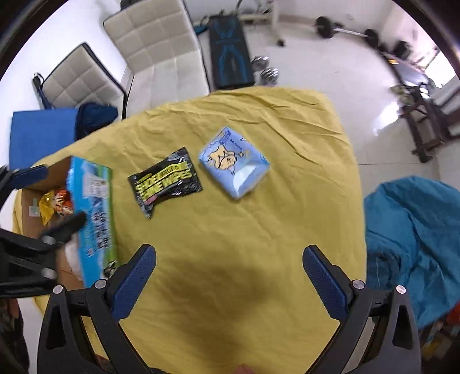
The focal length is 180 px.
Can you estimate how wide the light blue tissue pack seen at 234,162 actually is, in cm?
about 10 centimeters
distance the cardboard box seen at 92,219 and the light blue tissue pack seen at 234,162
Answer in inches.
about 11 inches
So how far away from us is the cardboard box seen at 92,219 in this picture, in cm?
about 25 centimeters
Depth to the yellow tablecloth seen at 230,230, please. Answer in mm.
about 279 millimeters
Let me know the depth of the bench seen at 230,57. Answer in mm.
about 992 millimeters
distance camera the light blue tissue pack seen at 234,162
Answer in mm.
about 259 millimeters
